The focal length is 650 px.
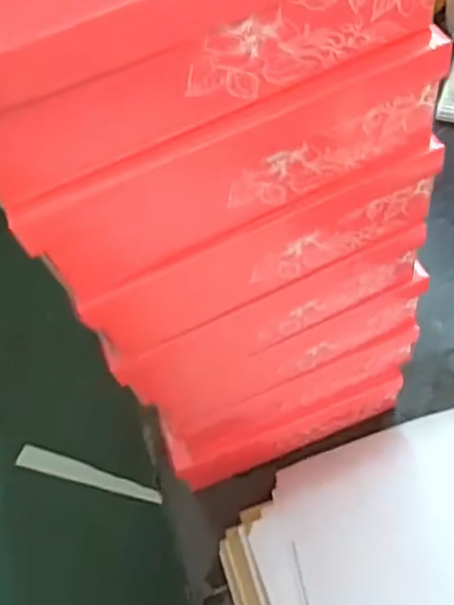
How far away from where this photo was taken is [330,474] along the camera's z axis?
2.639 ft

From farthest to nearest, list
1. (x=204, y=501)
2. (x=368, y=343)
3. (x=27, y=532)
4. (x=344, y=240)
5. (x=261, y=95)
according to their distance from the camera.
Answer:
(x=27, y=532), (x=204, y=501), (x=368, y=343), (x=344, y=240), (x=261, y=95)

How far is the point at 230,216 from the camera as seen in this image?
43.9 centimetres

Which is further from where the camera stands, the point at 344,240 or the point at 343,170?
the point at 344,240

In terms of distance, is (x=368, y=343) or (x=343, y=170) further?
(x=368, y=343)

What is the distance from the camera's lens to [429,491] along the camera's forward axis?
0.753 metres

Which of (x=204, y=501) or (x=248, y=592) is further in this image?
(x=204, y=501)

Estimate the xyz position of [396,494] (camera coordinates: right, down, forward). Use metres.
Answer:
(0.197, 0.216, 0.761)

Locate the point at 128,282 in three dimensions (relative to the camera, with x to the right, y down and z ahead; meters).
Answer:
(-0.063, -0.016, 0.449)

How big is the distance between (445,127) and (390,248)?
2.183ft

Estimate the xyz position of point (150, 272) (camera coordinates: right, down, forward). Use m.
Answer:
(-0.049, -0.023, 0.452)

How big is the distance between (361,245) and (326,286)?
0.053 metres

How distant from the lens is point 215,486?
0.876 meters

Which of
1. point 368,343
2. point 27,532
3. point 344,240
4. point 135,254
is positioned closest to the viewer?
point 135,254

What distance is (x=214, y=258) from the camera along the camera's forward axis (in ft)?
1.538

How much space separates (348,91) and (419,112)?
68 millimetres

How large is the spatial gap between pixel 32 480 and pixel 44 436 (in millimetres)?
107

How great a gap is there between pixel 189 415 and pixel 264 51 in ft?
1.492

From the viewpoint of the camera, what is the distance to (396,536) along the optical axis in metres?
0.739

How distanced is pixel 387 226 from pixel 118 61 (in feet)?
0.958

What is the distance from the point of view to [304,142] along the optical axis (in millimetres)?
411

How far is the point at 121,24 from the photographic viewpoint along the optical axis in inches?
11.50

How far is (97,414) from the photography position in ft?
6.297
